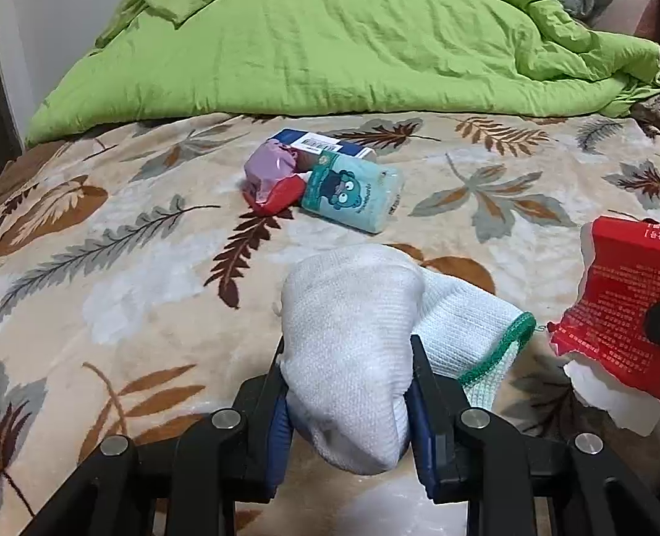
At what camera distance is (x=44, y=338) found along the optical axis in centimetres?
21.2

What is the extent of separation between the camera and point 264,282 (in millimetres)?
254

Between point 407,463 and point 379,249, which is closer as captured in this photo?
point 379,249

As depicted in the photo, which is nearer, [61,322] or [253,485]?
[253,485]

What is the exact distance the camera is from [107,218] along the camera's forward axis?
0.337m

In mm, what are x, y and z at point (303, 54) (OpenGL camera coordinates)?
(-45, 330, -525)

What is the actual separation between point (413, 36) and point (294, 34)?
21.0 centimetres

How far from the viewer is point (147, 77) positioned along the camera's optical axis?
1.652 feet

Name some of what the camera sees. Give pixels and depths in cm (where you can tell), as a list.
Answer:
- leaf-print blanket (105, 269): 27.2 cm
- crumpled green duvet (353, 34): 55.9 cm
- green cuff (499, 350): 11.3 cm
- purple-and-red wrapper (269, 180): 32.4 cm
- teal tissue pack (351, 198): 30.1 cm
- blue-and-white box (320, 142)

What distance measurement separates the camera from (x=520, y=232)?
0.952 feet

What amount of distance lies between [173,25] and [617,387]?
2.387 feet

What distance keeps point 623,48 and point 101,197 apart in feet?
2.938

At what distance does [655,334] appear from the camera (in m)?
0.119

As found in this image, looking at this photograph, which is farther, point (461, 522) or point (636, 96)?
point (636, 96)

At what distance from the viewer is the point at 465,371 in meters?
0.114

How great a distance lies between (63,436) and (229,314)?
130 mm

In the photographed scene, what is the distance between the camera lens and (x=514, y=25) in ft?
1.917

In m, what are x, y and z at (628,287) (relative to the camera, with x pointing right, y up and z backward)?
(0.134, -0.011, -0.133)
